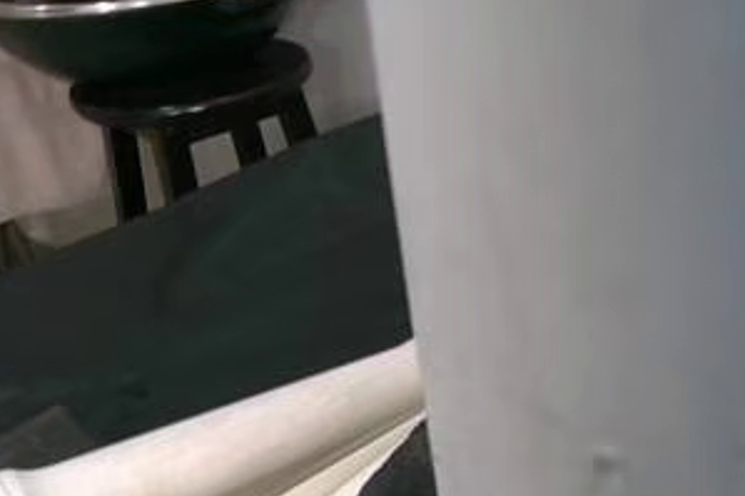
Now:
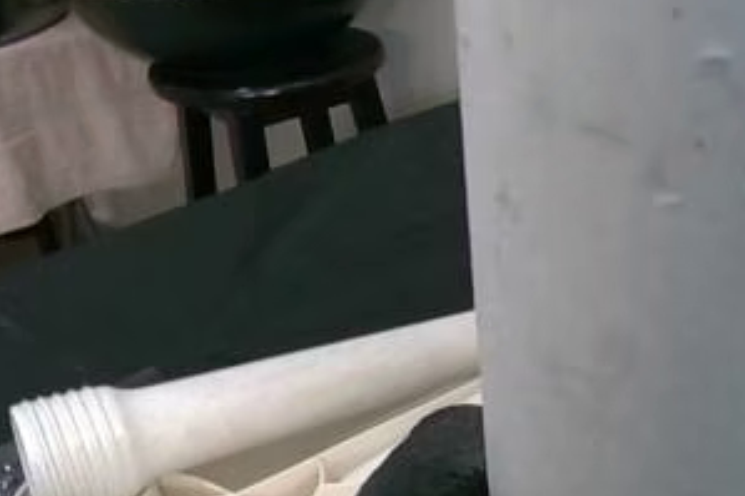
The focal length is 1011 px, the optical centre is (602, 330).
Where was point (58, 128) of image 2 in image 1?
out of view
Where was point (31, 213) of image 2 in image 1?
out of view
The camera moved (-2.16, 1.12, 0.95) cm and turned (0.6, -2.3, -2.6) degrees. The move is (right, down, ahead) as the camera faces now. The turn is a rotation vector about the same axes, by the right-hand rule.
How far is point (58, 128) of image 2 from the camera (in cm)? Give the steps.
Match in image 1: out of view, so can't triangulate
Depth by eye ≈ 105.5 cm
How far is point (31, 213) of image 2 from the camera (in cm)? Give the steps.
Match in image 1: out of view, so can't triangulate
Depth by eye ≈ 108.0 cm
